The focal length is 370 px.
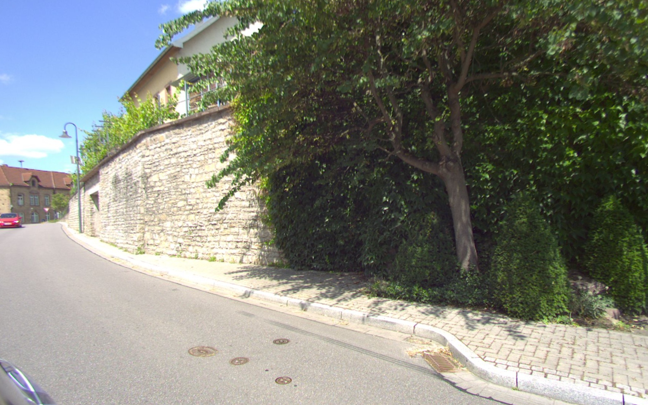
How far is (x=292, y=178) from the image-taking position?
820 centimetres

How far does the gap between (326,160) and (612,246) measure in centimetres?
513

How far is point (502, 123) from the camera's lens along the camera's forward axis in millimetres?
6411

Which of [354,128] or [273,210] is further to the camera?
[273,210]

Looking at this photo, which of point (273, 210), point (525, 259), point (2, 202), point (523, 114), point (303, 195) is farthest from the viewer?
point (2, 202)

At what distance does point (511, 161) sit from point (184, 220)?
8.77m

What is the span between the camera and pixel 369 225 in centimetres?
738

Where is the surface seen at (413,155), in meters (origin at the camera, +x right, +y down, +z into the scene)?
(1.42, -0.73, 5.89)

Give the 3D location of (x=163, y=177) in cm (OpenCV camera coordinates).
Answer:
(-501, -77, 1162)

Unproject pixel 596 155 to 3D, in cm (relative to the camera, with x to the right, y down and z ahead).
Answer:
(415, -69, 562)

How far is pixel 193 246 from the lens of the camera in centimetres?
1065

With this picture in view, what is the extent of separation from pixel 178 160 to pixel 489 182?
8782mm

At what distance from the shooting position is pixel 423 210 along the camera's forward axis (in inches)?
240

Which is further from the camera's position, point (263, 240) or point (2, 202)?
point (2, 202)

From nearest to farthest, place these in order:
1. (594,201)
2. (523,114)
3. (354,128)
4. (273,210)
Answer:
(594,201) < (523,114) < (354,128) < (273,210)

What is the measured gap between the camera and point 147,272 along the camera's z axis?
9709 mm

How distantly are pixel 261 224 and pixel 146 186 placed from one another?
17.8 ft

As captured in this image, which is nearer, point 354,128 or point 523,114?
point 523,114

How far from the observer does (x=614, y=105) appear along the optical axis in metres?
5.64

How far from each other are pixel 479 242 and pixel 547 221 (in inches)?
49.3

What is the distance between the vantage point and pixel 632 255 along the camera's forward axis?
481cm

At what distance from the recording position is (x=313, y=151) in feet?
21.8

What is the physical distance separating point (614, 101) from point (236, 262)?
8273 mm
